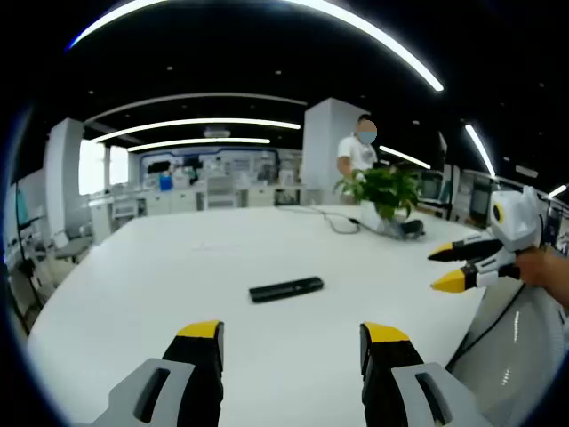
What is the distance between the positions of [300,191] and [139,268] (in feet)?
11.228

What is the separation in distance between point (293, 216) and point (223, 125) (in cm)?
426.4

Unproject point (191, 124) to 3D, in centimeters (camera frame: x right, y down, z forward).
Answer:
(-254.3, -257.5, 362.9)

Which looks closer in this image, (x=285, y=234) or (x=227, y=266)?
(x=227, y=266)

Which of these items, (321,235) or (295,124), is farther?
(295,124)

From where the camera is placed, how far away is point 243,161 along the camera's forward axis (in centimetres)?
425.3

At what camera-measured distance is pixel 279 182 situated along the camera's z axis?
371.9 centimetres

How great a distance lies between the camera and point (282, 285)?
360mm

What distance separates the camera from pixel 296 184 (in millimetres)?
3583

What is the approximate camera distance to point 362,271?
1.456 ft

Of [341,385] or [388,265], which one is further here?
[388,265]

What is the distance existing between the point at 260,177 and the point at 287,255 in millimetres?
3238

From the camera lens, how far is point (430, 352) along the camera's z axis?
0.182 meters

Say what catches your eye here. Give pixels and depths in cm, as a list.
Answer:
- black remote control (286,288): 35.0 cm

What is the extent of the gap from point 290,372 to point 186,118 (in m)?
4.832

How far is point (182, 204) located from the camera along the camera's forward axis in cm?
225.4

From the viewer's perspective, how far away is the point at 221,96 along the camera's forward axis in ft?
9.703

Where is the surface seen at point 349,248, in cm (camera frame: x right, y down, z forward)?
(17.9, 6.5, 59.4)
